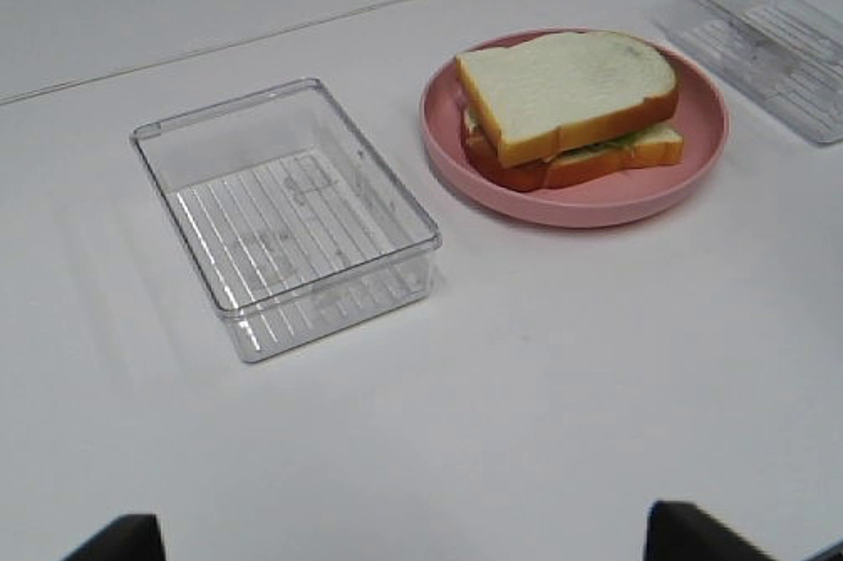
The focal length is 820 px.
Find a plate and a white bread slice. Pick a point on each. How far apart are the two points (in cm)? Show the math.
Plate: pixel (624, 196), depth ~ 54.9 cm
White bread slice: pixel (563, 91), depth ~ 54.6 cm
Gap across the image ~ 8.0 cm
Depth gap = 54.9 - 54.6 = 0.3 cm
Total distance = sqrt(gap across the image**2 + depth gap**2) = sqrt(8.0**2 + 0.3**2) = 8.0 cm
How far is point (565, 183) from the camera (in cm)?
55.7
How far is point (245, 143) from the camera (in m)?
0.578
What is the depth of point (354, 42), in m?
0.696
